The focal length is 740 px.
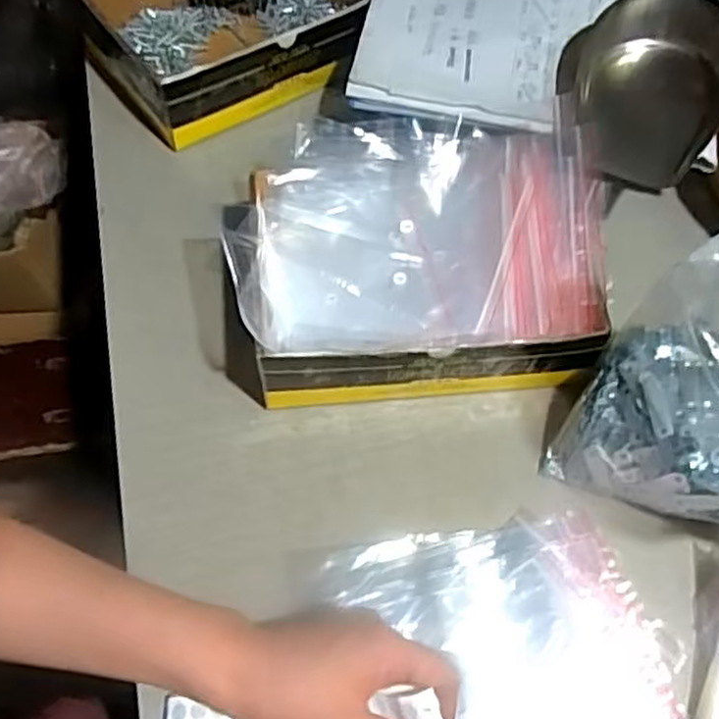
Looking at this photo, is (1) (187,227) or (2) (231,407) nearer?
(2) (231,407)

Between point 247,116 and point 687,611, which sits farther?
point 247,116

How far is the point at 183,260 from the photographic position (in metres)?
0.633

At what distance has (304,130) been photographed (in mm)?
581

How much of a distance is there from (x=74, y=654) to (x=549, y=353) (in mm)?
351

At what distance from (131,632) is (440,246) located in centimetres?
35.2

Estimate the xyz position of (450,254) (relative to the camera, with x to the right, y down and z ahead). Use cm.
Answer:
(7.1, -8.2, 57.5)

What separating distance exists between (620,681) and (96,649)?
31.3 cm

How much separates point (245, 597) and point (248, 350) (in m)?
0.188

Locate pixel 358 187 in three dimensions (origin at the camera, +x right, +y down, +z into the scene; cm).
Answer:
(-0.1, -13.7, 59.4)

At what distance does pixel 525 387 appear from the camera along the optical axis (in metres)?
0.566

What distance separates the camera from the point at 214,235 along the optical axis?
642 millimetres

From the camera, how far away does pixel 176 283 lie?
62.1 cm

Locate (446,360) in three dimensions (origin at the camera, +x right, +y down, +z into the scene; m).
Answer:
(0.062, 0.001, 0.517)

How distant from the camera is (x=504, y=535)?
0.507m

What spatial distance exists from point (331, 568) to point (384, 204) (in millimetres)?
286

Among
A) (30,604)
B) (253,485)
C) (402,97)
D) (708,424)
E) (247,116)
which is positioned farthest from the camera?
(247,116)

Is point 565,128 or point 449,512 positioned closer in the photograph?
point 449,512

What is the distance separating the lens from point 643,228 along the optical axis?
27.42 inches

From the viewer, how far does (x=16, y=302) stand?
1.001 metres

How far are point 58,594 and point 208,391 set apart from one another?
0.682 feet

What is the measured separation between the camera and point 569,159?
55.4 cm

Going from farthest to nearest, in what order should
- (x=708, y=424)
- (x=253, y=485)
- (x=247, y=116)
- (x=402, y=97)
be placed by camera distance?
(x=247, y=116) → (x=402, y=97) → (x=253, y=485) → (x=708, y=424)
